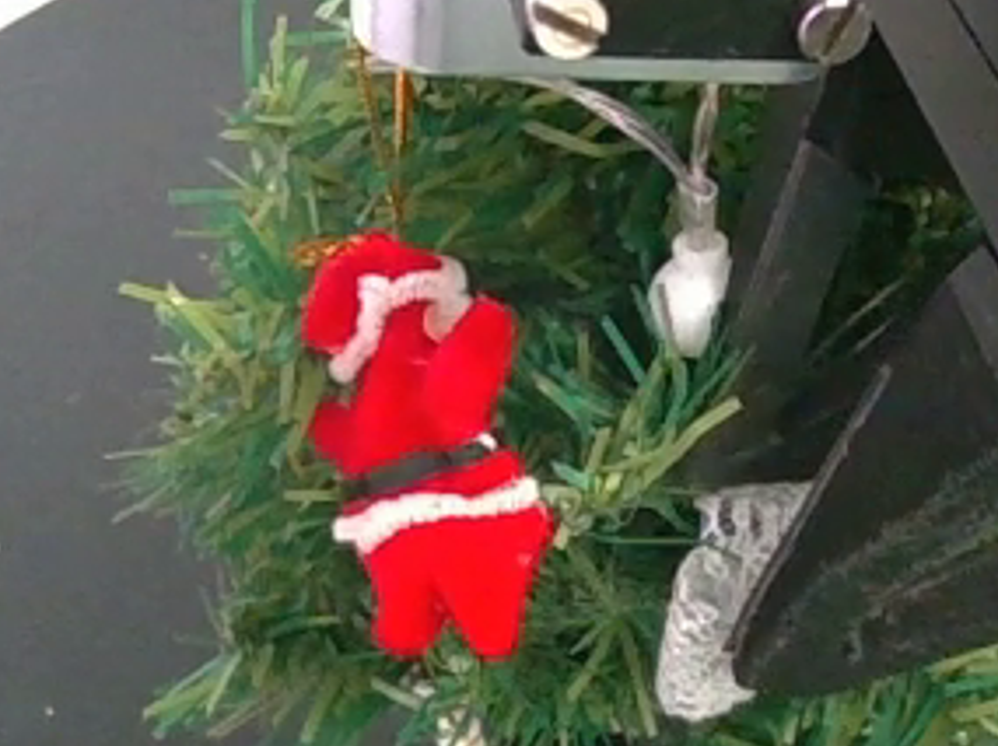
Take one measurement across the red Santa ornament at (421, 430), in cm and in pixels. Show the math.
Real span ≈ 5.3 cm
Edge pixels: (383, 236), (462, 638)
Span in pixels = √((462 - 383)² + (638 - 236)²) = 410 px
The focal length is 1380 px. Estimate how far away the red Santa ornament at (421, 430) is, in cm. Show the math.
Distance = focal length · real span / span in pixels = 1380 · 5.3 / 410 = 17.8 cm
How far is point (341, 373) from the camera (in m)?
0.177
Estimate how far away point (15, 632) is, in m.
0.446
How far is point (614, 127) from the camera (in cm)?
19.0
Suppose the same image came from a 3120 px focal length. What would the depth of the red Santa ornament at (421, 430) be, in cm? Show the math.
Distance = focal length · real span / span in pixels = 3120 · 5.3 / 410 = 40.3 cm
